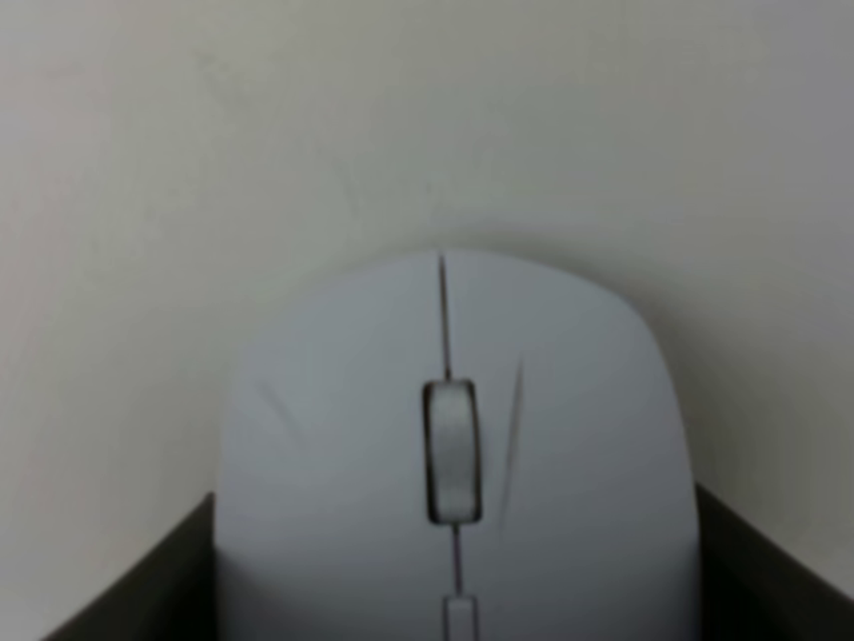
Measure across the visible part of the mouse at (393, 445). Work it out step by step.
Actual size ≈ 6.0 cm
Edge pixels: (220, 445), (685, 445)
Apparent size = 685 - 220 = 465 px
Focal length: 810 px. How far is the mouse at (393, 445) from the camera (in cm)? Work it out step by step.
Depth = focal length × actual size / apparent size = 810 × 6.0 / 465 = 10.5 cm
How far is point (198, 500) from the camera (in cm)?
12.9
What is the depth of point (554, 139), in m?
0.11
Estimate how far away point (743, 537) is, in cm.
10.1
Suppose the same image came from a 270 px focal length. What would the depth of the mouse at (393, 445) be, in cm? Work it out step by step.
Depth = focal length × actual size / apparent size = 270 × 6.0 / 465 = 3.5 cm
